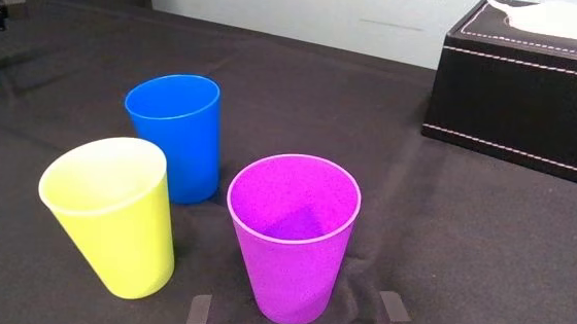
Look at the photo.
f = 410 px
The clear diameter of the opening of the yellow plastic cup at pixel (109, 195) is 0.060 metres.
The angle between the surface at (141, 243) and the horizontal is 82 deg.
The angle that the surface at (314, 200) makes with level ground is 86 deg.
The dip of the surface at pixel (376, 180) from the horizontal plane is 0 deg.
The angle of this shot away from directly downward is 53 deg.
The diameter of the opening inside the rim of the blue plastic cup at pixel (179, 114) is 0.061 metres.
